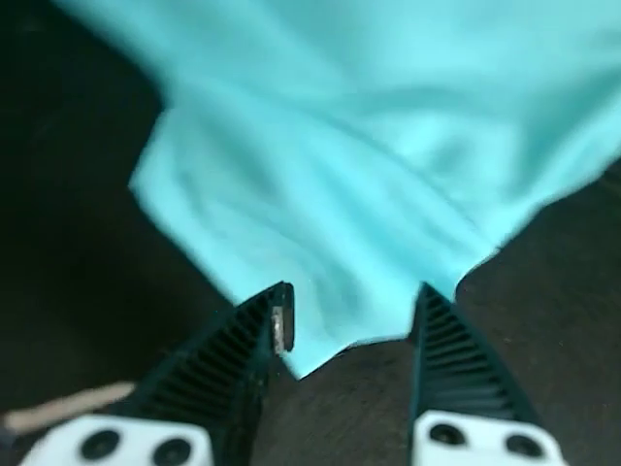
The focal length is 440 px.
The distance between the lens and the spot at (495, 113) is 17.9cm.
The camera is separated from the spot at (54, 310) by 19.1cm.
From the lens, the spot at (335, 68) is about 17.0cm away.
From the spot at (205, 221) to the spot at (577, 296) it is 17.3cm.
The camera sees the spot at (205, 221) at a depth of 18.3cm.
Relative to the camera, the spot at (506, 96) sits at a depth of 17.7cm.
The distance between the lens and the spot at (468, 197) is 18.7cm.
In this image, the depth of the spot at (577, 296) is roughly 20.5cm.
